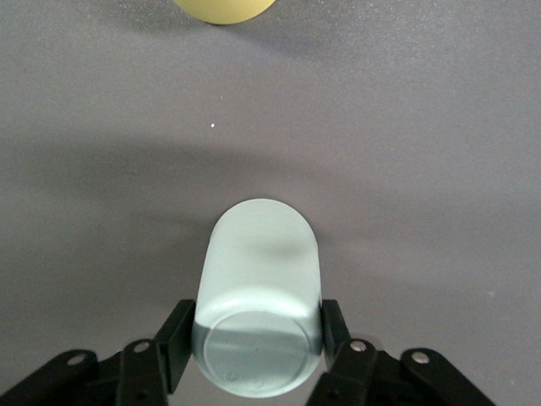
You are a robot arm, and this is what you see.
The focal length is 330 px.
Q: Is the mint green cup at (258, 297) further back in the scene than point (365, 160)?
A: no
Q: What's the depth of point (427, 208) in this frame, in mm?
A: 205 mm.
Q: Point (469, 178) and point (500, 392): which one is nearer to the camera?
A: Point (469, 178) is nearer the lens.
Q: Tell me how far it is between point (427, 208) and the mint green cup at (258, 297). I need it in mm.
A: Somewhere around 137 mm.
